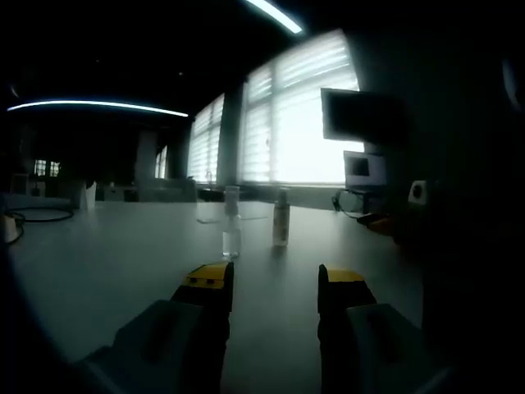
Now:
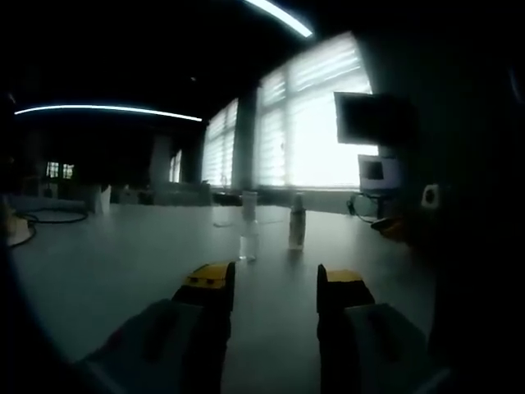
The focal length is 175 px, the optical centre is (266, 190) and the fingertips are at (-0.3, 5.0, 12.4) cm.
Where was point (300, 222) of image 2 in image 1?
[284, 218]
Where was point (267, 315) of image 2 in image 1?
[252, 313]
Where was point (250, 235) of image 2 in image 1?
[233, 231]
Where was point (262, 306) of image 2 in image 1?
[247, 304]
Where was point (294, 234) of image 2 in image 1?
[278, 229]
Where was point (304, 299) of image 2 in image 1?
[290, 296]
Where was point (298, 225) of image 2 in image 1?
[281, 220]
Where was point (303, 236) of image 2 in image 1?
[287, 232]
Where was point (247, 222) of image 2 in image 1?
[230, 217]
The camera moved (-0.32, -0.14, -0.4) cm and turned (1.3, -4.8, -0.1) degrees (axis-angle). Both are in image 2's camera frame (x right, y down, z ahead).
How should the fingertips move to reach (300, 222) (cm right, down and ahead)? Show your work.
Same point in image 1: (284, 218)
Lens distortion: small
Corrected for the turn = (284, 218) rotated by (-1.3, 4.8, 0.1) degrees = (299, 223)
Shift in x = 299 - 300 = -1 px, too small to triangulate
Estimated depth ≈ 34.2 cm
Right of the camera ≈ 6.8 cm
Down from the camera ≈ 6.5 cm
Offset = (right, down, depth) - fingertips = (6.8, 6.5, 34.2) - (-0.3, 5.0, 12.4) = (7.1, 1.5, 21.8) cm
Would closing now pinch that exact spot? no
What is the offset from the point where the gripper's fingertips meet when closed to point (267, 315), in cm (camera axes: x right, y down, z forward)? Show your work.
Same point in image 1: (252, 313)
Lens distortion: too large to triangulate
Estimated depth ≈ 13.9 cm
Right of the camera ≈ 0.1 cm
Down from the camera ≈ 12.3 cm
Offset = (right, down, depth) - fingertips = (0.1, 12.3, 13.9) - (-0.3, 5.0, 12.4) = (0.4, 7.3, 1.5) cm
Would closing now pinch that exact spot? no
